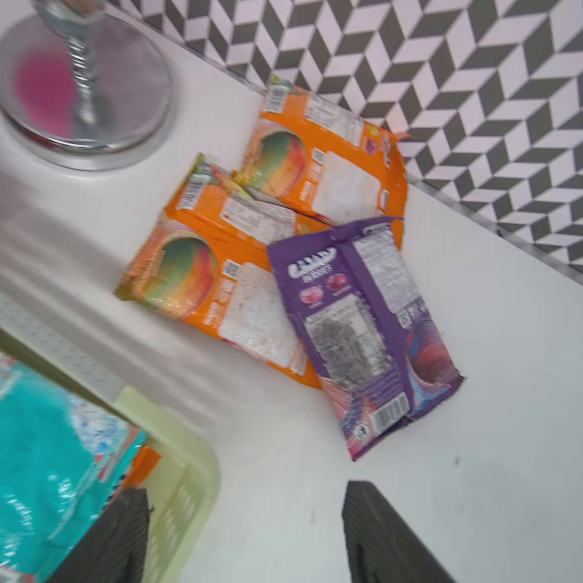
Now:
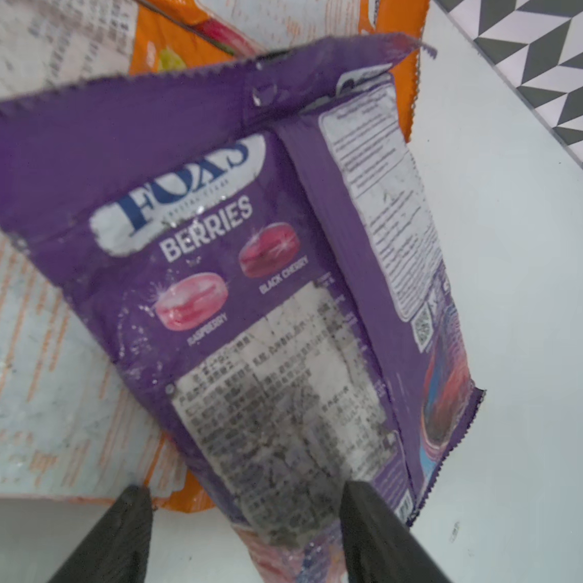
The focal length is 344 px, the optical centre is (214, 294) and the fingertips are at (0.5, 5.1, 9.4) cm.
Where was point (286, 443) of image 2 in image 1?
[343, 346]
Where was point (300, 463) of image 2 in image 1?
[349, 354]
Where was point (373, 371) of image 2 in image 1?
[378, 328]
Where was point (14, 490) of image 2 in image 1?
[254, 349]
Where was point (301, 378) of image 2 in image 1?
[348, 324]
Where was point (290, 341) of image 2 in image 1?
[344, 311]
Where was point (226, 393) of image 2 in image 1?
[321, 324]
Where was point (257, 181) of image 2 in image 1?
[333, 260]
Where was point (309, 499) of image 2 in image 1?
[352, 370]
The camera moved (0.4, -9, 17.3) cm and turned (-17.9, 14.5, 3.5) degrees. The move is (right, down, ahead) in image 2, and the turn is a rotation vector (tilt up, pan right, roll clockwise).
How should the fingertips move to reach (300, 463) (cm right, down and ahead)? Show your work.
In image 1: (349, 354)
Lens distortion: small
With the camera's turn undone = (349, 354) rotated by (17.9, -14.5, -3.5) degrees = (255, 239)
Shift in y = 239 - 463 = -224 px
Pixels from centre = 239 - 294 = -55 px
Depth = (focal length · move down - pixels from centre · move ahead) / shift = (344 · (-9) - (-55) · 17.3) / (-224) = (-3096 - (-951.5)) / (-224) = -2144.5 / (-224) = 9.6 cm
Right of the camera ≈ 2.4 cm
Down from the camera ≈ 4.4 cm
From the fingertips = (right, down, depth) - fingertips = (2.4, 4.4, 9.6) - (0.5, 5.1, 9.4) = (1.9, -0.7, 0.2) cm
Would the fingertips close on that exact spot? yes
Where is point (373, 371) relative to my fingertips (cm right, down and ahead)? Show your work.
In image 1: (378, 328)
Lens distortion: small
With the camera's turn undone = (378, 328) rotated by (17.9, -14.5, -3.5) degrees = (281, 213)
Shift in y = 213 - 371 = -158 px
Pixels from centre = 213 - 294 = -81 px
Depth = (focal length · move down - pixels from centre · move ahead) / shift = (344 · (-9) - (-81) · 17.3) / (-158) = (-3096 - (-1401.3)) / (-158) = -1694.7 / (-158) = 10.7 cm
Right of the camera ≈ 5.0 cm
Down from the camera ≈ 2.2 cm
From the fingertips = (right, down, depth) - fingertips = (5.0, 2.2, 10.7) - (0.5, 5.1, 9.4) = (4.5, -2.9, 1.3) cm
Would the fingertips close on that exact spot? no
